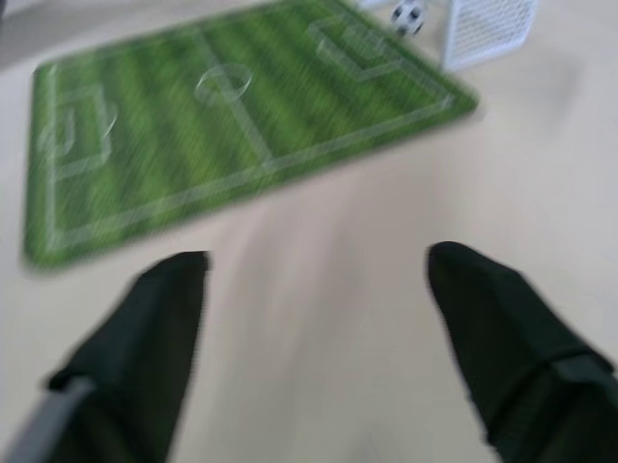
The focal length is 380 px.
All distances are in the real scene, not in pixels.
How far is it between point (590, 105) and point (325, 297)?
0.186m

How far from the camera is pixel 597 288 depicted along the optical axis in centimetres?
13.8

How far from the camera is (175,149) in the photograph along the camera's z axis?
21.7cm

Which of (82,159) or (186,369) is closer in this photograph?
(186,369)

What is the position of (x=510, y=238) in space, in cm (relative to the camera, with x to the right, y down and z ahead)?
(8.5, 0.3, 15.6)

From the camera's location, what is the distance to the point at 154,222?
0.182 metres

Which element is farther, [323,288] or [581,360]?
[323,288]

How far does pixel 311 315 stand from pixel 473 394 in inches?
2.82

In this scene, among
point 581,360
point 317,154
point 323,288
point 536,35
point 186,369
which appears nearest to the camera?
point 581,360

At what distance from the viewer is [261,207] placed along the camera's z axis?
7.18 inches

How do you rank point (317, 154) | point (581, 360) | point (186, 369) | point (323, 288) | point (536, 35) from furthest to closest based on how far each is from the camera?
point (536, 35) → point (317, 154) → point (323, 288) → point (186, 369) → point (581, 360)

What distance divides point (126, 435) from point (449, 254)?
0.077m

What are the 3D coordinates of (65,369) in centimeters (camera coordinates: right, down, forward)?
(-3.8, 2.2, 6.0)

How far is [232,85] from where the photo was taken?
0.258m

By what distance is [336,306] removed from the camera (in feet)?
0.473

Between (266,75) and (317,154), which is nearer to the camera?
(317,154)

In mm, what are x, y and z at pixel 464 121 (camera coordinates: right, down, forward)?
(89, -61, 211)

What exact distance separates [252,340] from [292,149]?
4.28 inches

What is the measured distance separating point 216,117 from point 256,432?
182 millimetres

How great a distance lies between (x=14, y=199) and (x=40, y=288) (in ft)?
0.226

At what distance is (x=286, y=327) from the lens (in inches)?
5.57

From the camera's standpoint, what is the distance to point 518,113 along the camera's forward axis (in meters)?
0.210

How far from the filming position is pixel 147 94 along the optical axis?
26.0cm
